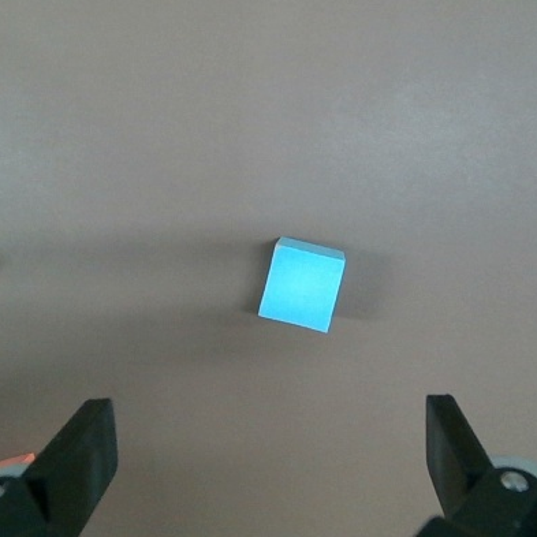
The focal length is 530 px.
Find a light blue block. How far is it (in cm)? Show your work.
Position in the image: (301, 290)
Opposite edges: (268, 275), (338, 293)
Apparent size = sqrt((338 - 268)^2 + (293 - 275)^2) = 72 px
True size: about 5.8 cm
Depth = focal length * true size / apparent size = 530 * 5.8 / 72 = 42.7 cm
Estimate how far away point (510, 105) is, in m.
0.47
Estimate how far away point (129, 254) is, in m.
0.49
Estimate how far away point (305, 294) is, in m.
0.43
